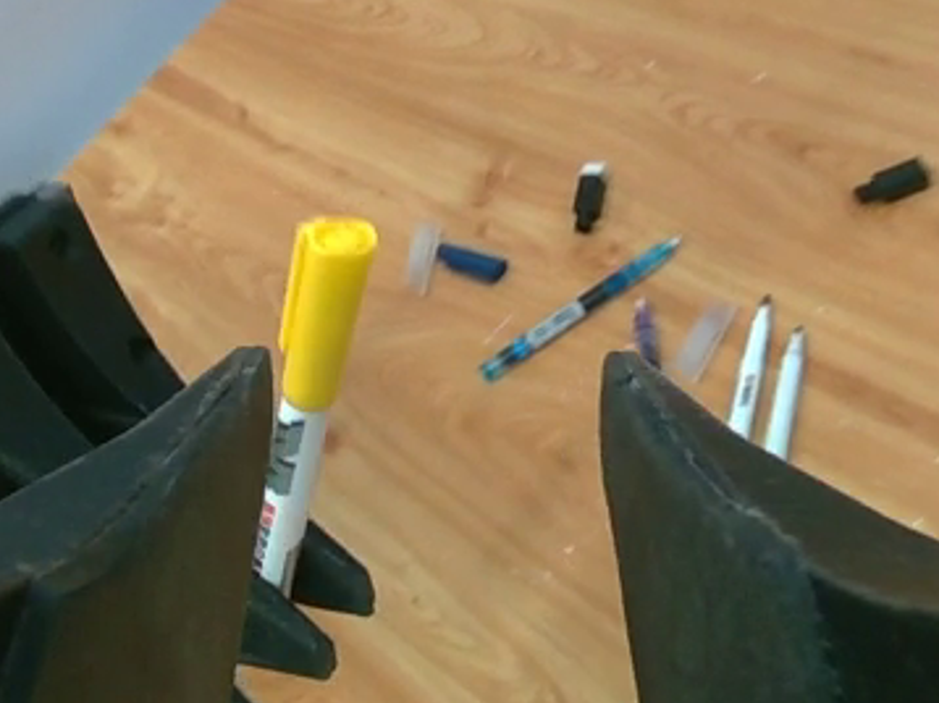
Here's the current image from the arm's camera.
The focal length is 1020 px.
1. Would the white pen at (751,368) need a longer hook than the yellow cap at (331,245) to pull it in to the camera?
yes
2. In a camera frame with z pointing forward, is the z-offset from the white pen at (751,368) to the yellow cap at (331,245) positive or negative?
negative
3. In a 1x2 grid whose cells are indexed by decreasing x, which cell contains the blue-capped pen at (646,263), column 0 or column 1?
column 0
4. Cutting the print down the middle and keeping only the left piece, would you still have most of the blue-capped pen at (646,263)?
no
5. A point further along the ray from the white pen at (751,368) past the yellow cap at (331,245) lies on which side of the yellow cap at (331,245), right or left?
left
6. Shifting my gaze from the yellow cap at (331,245) to the white pen at (751,368) in this shot, do my eyes move left or right?
right
